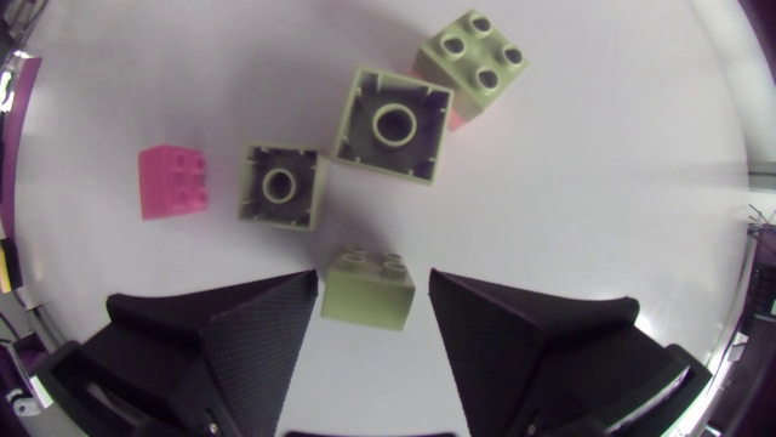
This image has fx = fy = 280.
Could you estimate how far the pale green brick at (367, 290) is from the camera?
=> 9.3 cm
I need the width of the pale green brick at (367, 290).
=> 3.1 cm
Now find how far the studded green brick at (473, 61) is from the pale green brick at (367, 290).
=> 8.8 cm
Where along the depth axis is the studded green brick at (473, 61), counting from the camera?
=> 8.2 cm
